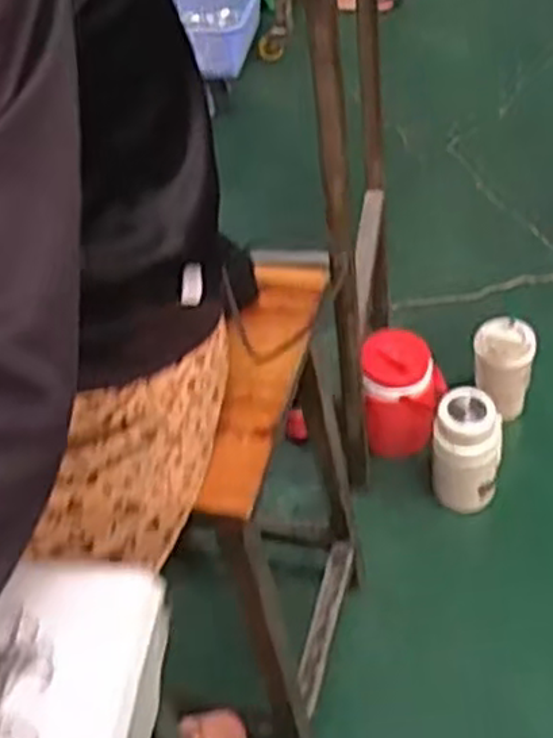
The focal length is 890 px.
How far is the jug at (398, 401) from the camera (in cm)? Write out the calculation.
Opposite edges: (399, 327), (407, 457)
Actual size ≈ 21.1 cm
Apparent size = √((407 − 399)² + (457 − 327)²) = 130 px
Distance = focal length × actual size / apparent size = 890 × 21.1 / 130 = 144.5 cm
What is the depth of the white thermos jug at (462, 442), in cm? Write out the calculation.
Opposite edges: (467, 385), (467, 514)
Actual size ≈ 20.0 cm
Apparent size = 514 − 385 = 129 px
Distance = focal length × actual size / apparent size = 890 × 20.0 / 129 = 138.0 cm
